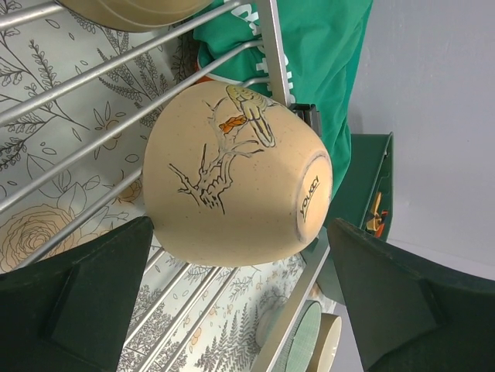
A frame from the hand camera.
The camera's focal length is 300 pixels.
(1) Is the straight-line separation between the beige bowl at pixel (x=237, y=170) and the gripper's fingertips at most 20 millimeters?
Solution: No.
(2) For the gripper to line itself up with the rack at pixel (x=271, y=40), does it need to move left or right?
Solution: right
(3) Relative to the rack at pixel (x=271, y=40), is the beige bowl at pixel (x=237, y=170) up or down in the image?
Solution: down
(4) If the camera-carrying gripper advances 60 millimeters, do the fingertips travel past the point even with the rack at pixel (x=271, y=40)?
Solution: No.
